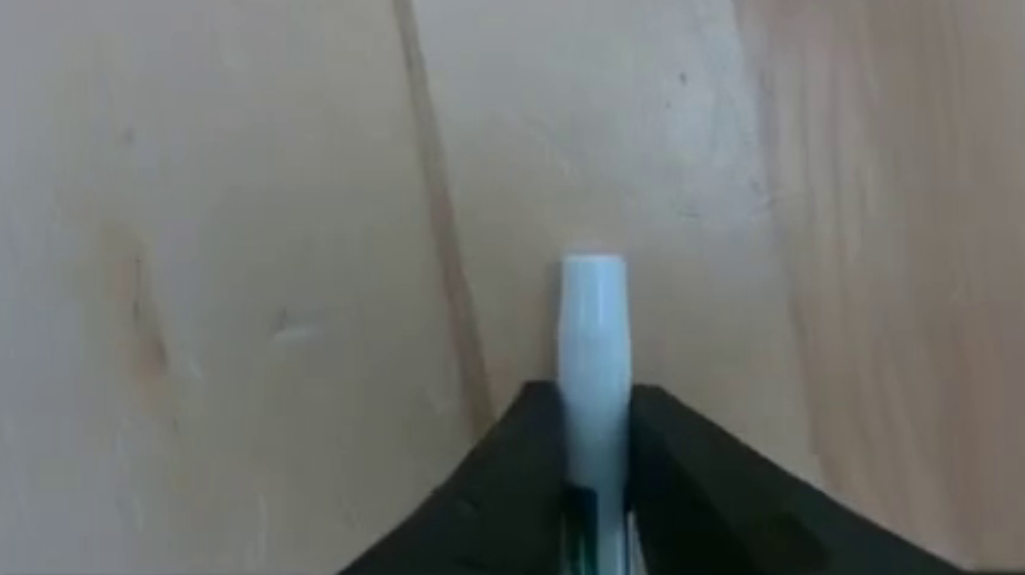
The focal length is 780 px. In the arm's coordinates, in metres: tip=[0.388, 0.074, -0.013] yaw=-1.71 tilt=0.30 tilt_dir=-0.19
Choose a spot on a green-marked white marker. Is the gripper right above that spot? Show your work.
Green-marked white marker: pixel (588, 359)
Going straight down, the gripper lands at: (594, 407)
Gap right in the picture ≈ -0.002 m
Gap up in the picture ≈ 0.007 m
Picture right, in the arm's axes = (cos(yaw), sin(yaw)) = (cos(-1.71), sin(-1.71)) = (-0.139, -0.990)
Picture up, in the arm's axes = (-sin(yaw), cos(yaw)) = (0.990, -0.139)
Move = gap right * picture right + gap up * picture up = -0.002 * (-0.139, -0.990) + 0.007 * (0.990, -0.139) = (0.007, 0.001) m
New position = tip + move = (0.388, 0.074) + (0.007, 0.001) = (0.395, 0.075) m
Distance to move = sqrt(0.007^2 + 0.001^2) = 0.007 m
Lined up (within 0.02 m)? 0.007 < 0.02, so yes
